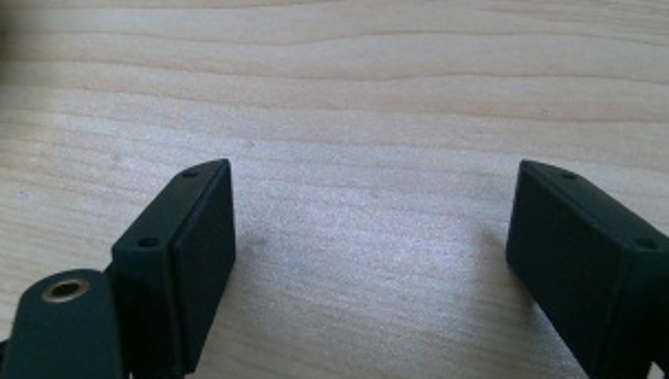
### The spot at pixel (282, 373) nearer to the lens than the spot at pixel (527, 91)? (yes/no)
Yes.

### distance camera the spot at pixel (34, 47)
Around 14 cm.

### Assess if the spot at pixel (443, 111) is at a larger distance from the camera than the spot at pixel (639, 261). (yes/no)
Yes.

